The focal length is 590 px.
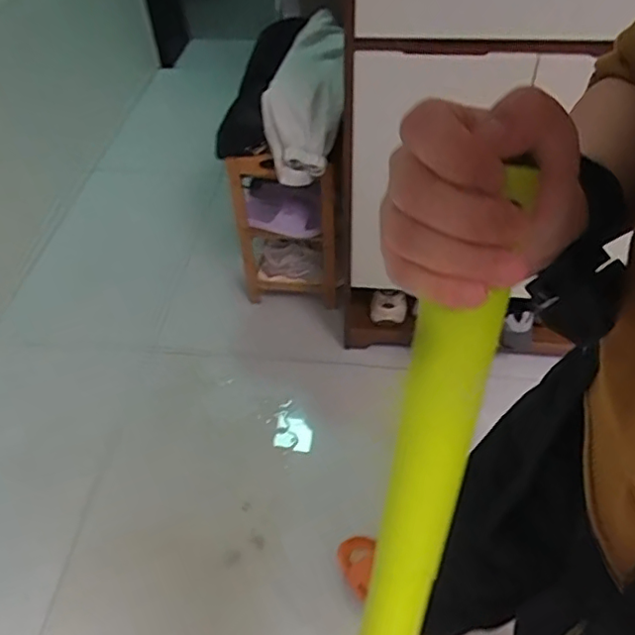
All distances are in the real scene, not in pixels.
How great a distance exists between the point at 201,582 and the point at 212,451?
0.907 ft

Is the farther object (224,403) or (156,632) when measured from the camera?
(224,403)

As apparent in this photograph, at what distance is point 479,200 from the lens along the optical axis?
0.221 meters

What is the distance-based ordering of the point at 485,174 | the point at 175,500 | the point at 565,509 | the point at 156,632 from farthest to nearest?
the point at 175,500, the point at 156,632, the point at 565,509, the point at 485,174

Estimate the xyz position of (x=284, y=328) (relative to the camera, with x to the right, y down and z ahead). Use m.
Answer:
(-0.087, 0.029, 1.562)

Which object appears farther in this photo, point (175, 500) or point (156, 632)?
point (175, 500)

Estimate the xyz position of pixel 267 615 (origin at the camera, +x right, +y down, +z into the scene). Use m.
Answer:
(-0.099, 0.592, 1.162)

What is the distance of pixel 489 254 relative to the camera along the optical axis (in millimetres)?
225

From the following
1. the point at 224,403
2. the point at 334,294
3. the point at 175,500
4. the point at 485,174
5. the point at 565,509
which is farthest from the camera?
the point at 334,294

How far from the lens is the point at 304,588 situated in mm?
1191

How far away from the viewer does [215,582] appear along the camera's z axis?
3.932ft

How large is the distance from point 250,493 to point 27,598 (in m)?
0.476

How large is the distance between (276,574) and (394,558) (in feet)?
3.375

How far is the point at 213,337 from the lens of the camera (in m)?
1.569

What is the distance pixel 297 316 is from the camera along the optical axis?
62.24 inches

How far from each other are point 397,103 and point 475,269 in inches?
38.38

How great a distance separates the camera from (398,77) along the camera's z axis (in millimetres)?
1083

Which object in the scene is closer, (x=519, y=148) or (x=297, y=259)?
(x=519, y=148)

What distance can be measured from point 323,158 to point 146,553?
0.896 m

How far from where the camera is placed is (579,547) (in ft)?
1.521

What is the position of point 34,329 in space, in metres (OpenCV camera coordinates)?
(-0.845, 0.036, 1.739)

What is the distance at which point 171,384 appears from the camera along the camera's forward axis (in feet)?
4.984

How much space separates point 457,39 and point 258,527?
1.010 meters
